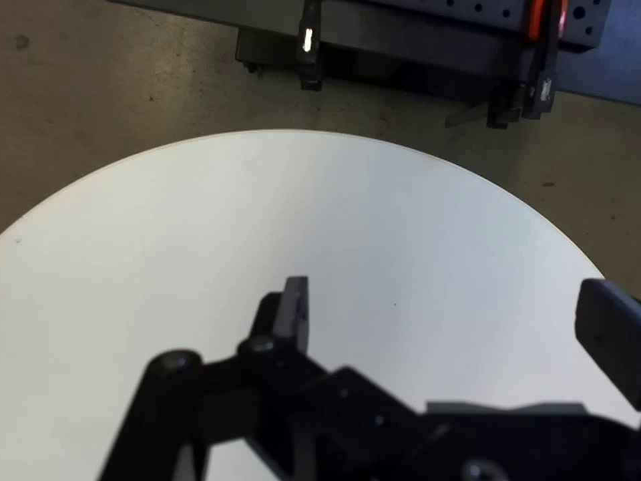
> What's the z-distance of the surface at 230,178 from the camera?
30.8 cm
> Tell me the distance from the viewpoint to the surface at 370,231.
31.1 cm
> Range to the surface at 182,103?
125.0 cm
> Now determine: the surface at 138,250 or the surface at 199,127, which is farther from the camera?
The surface at 199,127
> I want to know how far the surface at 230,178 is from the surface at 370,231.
9.3 cm
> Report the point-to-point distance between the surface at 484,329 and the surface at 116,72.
120.4 cm
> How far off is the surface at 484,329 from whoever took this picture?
31.9 cm
